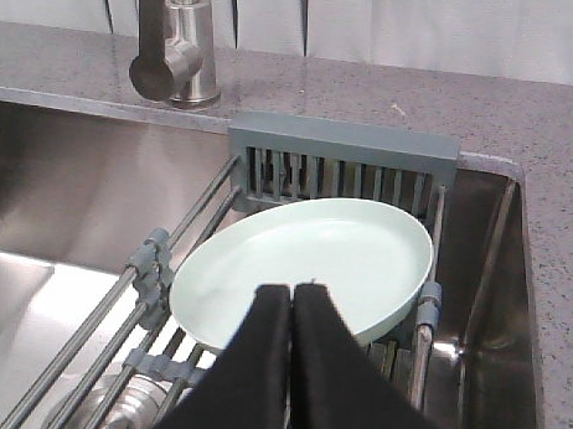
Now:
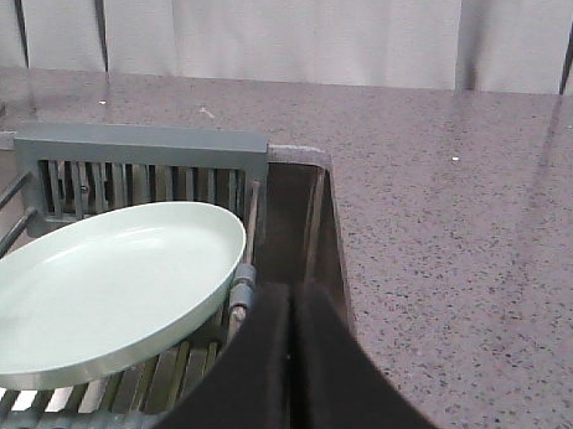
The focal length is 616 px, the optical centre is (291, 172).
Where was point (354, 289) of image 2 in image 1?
[542, 329]
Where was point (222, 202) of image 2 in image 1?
[407, 200]
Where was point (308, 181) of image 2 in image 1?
[495, 188]
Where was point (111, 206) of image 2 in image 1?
[302, 190]
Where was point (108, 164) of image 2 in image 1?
[304, 155]
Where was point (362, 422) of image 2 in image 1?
on the gripper
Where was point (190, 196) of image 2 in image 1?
[376, 192]
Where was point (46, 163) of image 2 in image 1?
[253, 149]
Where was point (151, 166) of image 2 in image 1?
[343, 162]
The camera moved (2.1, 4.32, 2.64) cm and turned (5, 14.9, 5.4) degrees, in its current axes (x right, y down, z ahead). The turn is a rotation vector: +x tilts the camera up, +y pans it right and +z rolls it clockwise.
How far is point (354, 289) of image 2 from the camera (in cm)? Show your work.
Match in image 1: (542, 329)
Lens distortion: small
With the camera's turn undone = (542, 329) rotated by (-5, -14.9, -5.4) degrees = (389, 358)
Parallax in y = 358 - 289 = 69 px
Pixels from centre = 358 - 172 = 186 px
Depth = (focal length × move down - pixels from centre × move ahead) / parallax = (616 × 4.32 - 186 × 2.64) / 69 = (2661.12 - 491.04) / 69 = 2170.08 / 69 = 31.5 cm
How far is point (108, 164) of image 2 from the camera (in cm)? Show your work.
Match in image 1: (304, 155)
Lens distortion: small
With the camera's turn undone = (304, 155) rotated by (-5, -14.9, -5.4) degrees = (142, 216)
Parallax in y = 216 - 164 = 52 px
Pixels from centre = 216 - 172 = 44 px
Depth = (focal length × move down - pixels from centre × move ahead) / parallax = (616 × 4.32 - 44 × 2.64) / 52 = (2661.12 - 116.16) / 52 = 2544.96 / 52 = 48.9 cm
